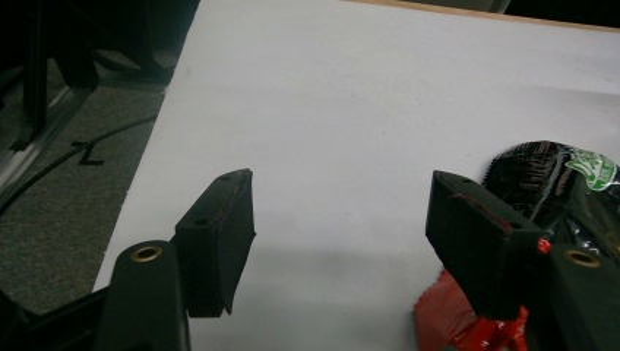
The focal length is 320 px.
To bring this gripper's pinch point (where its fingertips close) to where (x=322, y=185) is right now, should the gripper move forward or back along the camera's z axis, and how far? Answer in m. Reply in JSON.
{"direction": "forward", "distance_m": 0.045}

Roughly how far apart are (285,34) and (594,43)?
0.355m

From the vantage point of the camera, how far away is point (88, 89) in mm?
1178

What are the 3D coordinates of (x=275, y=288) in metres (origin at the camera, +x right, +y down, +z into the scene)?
(-0.013, 0.043, 0.121)

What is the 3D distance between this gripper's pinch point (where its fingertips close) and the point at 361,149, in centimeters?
7.2

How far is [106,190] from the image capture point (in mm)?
911

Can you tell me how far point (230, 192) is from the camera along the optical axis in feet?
0.263

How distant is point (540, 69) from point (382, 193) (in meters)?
0.239

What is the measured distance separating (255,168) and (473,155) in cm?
12.9

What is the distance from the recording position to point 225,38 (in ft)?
0.808

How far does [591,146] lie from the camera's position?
0.213m

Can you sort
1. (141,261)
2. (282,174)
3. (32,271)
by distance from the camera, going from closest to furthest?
(141,261)
(282,174)
(32,271)

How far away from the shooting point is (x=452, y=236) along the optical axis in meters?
0.086

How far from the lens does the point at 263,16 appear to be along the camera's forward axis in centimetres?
28.2

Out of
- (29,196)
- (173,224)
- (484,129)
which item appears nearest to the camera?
(173,224)

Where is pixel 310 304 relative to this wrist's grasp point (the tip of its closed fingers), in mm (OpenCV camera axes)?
(-9, 41, 5)

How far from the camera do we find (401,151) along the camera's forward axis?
0.183m

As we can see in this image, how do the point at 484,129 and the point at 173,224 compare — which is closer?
the point at 173,224

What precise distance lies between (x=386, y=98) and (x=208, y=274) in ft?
0.602

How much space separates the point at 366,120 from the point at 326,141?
3.4 centimetres

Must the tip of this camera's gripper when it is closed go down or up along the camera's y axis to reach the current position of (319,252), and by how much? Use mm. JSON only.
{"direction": "down", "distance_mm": 25}

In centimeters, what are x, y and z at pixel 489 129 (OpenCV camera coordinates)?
(11.9, -3.1, 21.1)

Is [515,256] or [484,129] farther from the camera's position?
[484,129]

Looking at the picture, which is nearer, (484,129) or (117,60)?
(484,129)

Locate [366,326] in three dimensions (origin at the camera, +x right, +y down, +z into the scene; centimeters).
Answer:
(2.0, 5.5, 11.6)

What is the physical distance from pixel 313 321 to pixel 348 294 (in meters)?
0.017

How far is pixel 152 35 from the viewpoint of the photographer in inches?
50.66
